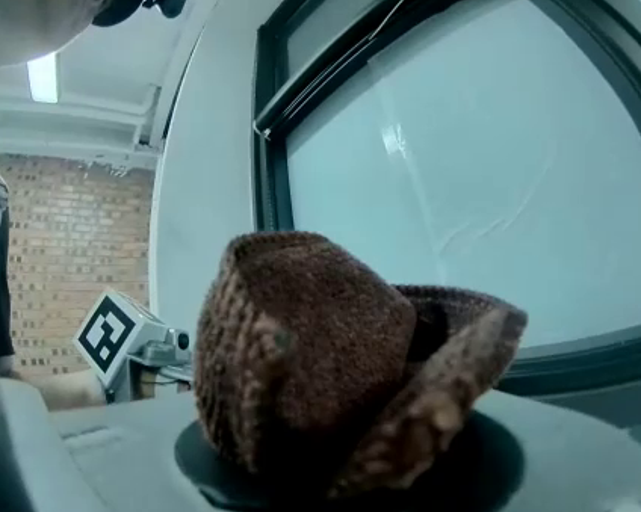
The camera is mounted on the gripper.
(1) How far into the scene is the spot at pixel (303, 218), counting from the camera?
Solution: Around 67.3 centimeters.
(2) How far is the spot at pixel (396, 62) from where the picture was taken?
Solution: Around 44.3 centimeters.
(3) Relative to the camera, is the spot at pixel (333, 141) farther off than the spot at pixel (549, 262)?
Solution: Yes.
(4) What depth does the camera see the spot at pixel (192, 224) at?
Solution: Around 59.5 centimeters.
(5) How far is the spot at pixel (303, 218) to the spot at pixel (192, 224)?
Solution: Around 31.1 centimeters.
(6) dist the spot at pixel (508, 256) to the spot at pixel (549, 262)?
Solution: Around 6.3 centimeters.
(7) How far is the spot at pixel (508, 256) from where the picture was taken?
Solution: Around 28.5 centimeters.
